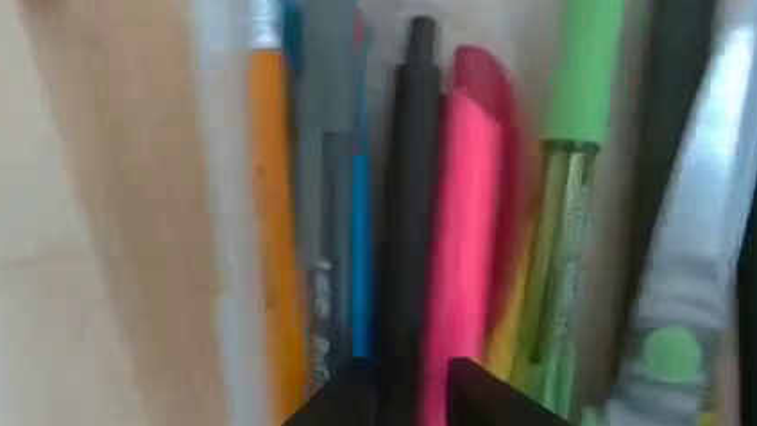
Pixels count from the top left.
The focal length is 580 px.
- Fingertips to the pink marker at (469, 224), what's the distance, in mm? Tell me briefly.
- The gap is 31 mm.
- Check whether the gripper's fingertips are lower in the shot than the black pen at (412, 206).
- Yes.
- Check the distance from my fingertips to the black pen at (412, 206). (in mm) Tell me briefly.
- About 32 mm.
